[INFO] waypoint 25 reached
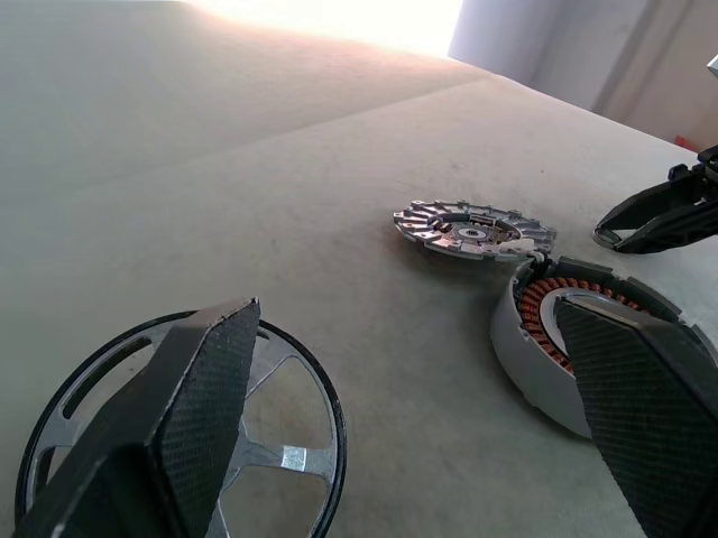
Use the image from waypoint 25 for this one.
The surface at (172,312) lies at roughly 182 millimeters from the camera.
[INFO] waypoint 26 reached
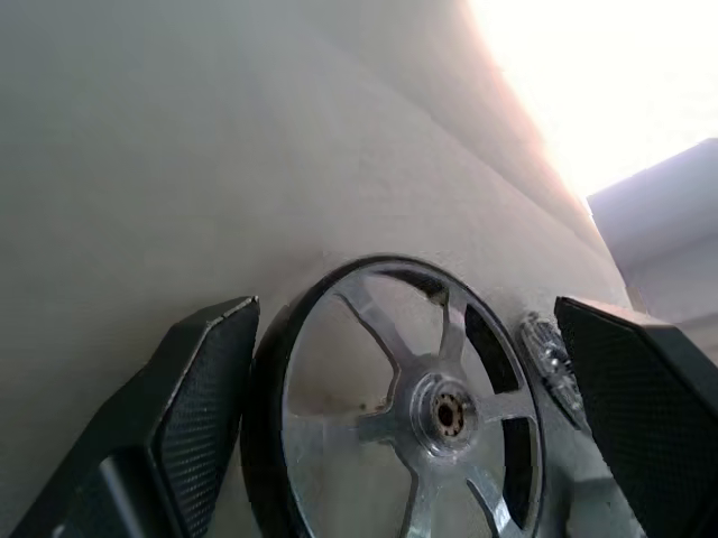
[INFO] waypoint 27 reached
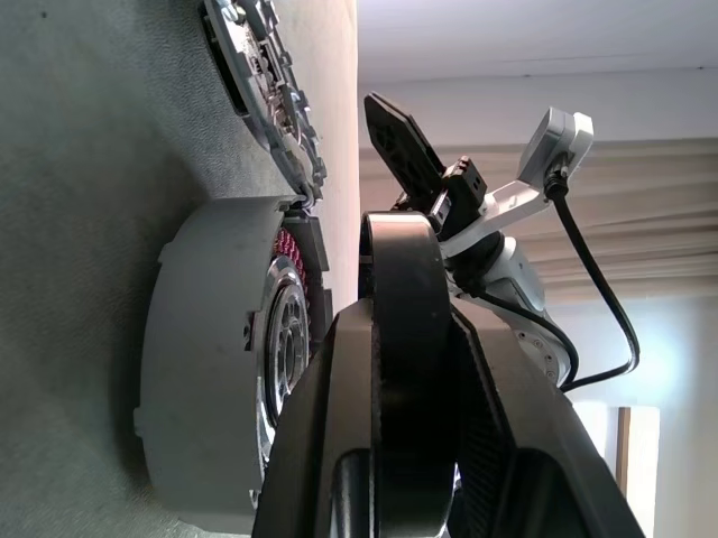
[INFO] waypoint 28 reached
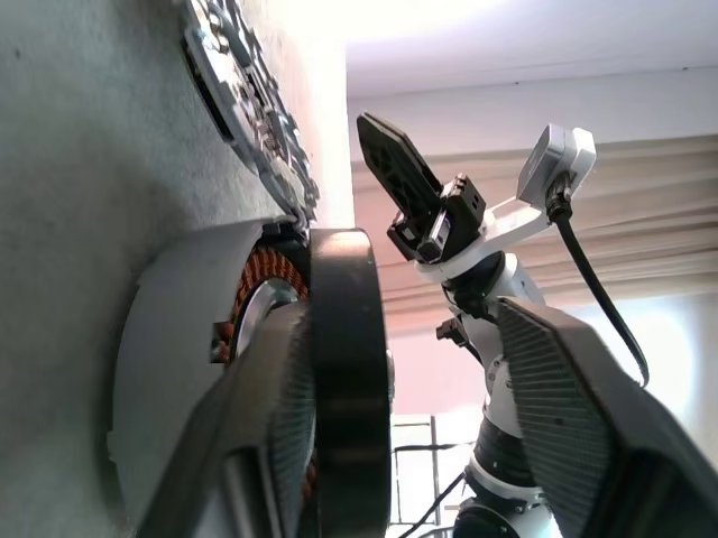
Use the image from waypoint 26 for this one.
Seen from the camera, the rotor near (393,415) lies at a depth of 94 millimeters.
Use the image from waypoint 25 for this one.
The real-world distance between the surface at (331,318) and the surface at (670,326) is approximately 140 millimeters.
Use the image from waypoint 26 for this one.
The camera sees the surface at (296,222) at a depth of 135 millimeters.
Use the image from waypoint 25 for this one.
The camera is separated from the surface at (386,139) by 358 millimeters.
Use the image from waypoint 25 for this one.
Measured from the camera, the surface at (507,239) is 252 millimeters away.
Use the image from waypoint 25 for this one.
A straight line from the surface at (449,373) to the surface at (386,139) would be 230 millimeters long.
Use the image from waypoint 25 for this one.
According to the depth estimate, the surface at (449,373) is 185 millimeters from the camera.
